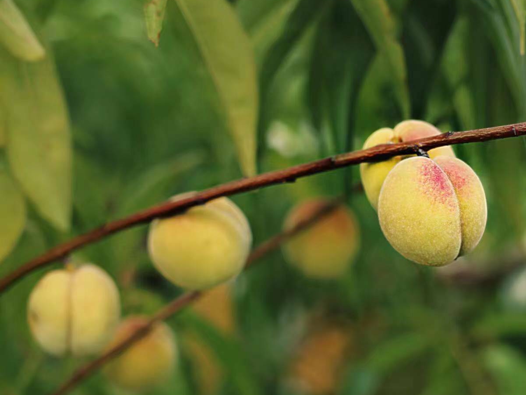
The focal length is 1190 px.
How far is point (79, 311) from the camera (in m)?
0.68
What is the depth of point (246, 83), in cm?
66.5
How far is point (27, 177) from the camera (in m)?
0.68
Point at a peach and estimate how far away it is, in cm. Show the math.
Position in the image: (432, 209)
Endpoints: (400, 161), (462, 254)
Size in pixels = √((462 − 400)² + (254 − 161)²) = 112 px
Real size ≈ 5.0 cm
Distance from the camera = focal length × real size ÷ size in pixels = 1190 × 5.0 ÷ 112 = 53.1 cm
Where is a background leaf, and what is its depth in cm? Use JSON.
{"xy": [223, 56], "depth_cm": 66.5}
